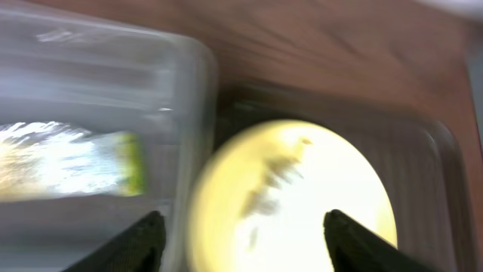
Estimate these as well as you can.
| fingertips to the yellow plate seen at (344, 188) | 17.1 centimeters |
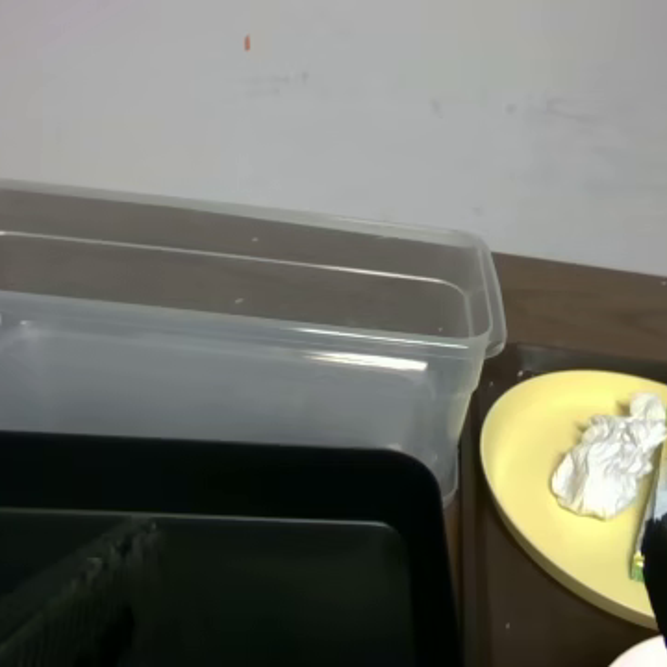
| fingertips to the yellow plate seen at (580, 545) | 23.8 centimeters |
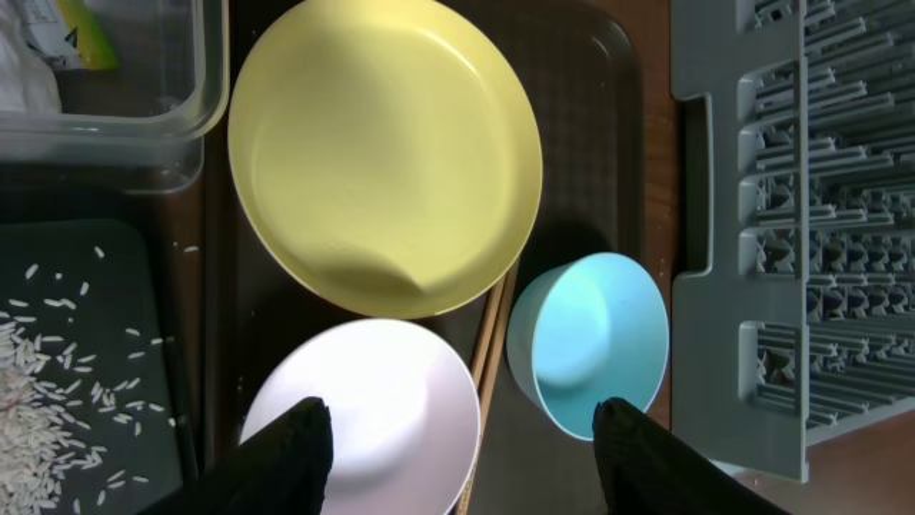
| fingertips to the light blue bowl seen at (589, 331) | 27.8 centimeters |
